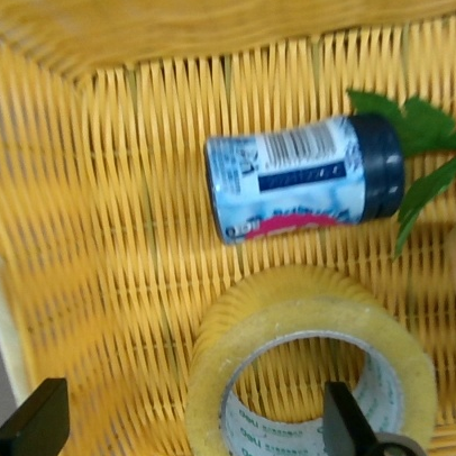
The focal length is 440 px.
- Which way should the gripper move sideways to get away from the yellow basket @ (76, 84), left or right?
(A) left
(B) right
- (B) right
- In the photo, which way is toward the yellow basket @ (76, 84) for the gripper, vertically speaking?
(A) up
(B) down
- (A) up
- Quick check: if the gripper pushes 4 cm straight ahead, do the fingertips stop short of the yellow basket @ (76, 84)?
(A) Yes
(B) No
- (A) Yes
